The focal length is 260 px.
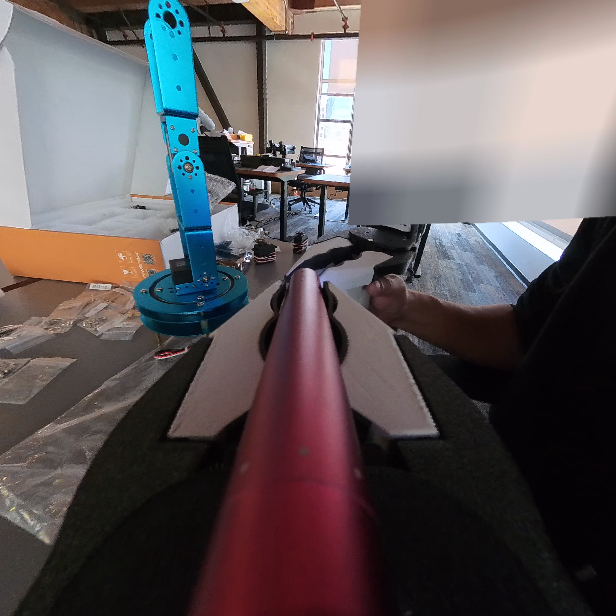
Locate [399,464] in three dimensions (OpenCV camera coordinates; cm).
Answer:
(2.2, 3.7, 6.2)

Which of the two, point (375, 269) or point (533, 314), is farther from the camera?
point (533, 314)

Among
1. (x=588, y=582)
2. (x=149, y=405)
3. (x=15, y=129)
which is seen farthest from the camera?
(x=15, y=129)

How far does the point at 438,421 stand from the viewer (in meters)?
0.066

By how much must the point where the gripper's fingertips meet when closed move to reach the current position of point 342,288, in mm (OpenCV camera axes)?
(28, -2, 61)

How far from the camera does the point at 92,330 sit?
0.329m

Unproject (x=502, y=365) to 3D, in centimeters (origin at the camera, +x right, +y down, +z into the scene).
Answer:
(27.5, 8.1, 36.6)

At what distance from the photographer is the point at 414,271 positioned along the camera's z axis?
8.210 ft

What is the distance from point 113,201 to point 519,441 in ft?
2.823

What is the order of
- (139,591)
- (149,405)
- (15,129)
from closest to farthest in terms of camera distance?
(139,591), (149,405), (15,129)

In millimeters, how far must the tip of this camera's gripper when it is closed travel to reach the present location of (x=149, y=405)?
102

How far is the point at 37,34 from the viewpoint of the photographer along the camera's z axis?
0.332m

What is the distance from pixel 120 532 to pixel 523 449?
1.057 feet

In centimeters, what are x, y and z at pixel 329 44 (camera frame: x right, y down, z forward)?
(40.4, -498.7, 489.6)

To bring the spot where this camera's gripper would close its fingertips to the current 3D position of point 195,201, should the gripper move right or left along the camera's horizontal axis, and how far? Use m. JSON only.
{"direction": "left", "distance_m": 0.102}

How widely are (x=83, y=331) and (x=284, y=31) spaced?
22.099 feet

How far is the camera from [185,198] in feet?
0.752

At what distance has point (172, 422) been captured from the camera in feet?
0.214

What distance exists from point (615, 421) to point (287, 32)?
6.988 meters

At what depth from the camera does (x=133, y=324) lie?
341mm

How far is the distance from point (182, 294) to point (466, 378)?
1.356 ft

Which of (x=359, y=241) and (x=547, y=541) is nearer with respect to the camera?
(x=547, y=541)

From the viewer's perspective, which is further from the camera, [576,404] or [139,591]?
[576,404]

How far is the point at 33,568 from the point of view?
150mm

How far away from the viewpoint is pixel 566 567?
188 millimetres

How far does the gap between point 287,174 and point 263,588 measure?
2.754m

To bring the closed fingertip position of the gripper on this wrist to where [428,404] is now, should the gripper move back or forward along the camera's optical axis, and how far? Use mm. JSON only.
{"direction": "back", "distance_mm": 83}
